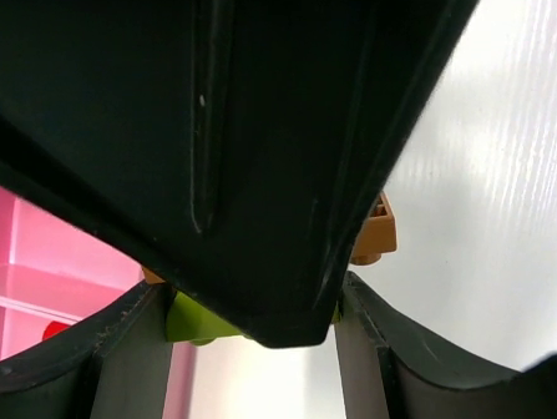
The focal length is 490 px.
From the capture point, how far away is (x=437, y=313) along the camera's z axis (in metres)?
0.276

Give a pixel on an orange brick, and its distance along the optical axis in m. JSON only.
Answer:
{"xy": [374, 233], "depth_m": 0.116}

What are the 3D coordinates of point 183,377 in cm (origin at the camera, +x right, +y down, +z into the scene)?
(-6.4, 11.3, 32.6)

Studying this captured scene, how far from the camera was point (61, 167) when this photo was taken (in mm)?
62

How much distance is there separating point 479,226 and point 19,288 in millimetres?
285

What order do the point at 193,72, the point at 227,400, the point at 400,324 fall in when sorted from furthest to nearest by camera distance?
the point at 227,400 → the point at 400,324 → the point at 193,72

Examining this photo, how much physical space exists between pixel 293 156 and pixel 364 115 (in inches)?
0.43

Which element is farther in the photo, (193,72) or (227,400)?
(227,400)

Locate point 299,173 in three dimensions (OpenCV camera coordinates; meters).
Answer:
(0.003, -0.005, 0.068)

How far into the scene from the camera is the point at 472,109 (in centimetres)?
27.2

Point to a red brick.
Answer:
(56, 328)

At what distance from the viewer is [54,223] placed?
1.180ft

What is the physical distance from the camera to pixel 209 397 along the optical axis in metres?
0.322

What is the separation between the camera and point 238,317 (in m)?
0.085

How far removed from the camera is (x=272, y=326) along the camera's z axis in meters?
0.088

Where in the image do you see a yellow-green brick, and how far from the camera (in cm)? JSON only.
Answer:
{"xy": [197, 321], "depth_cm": 12.7}

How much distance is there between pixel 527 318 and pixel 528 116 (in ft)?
0.357

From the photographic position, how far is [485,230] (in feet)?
0.883

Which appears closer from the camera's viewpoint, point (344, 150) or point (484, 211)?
point (344, 150)

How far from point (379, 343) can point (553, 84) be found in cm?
23.2
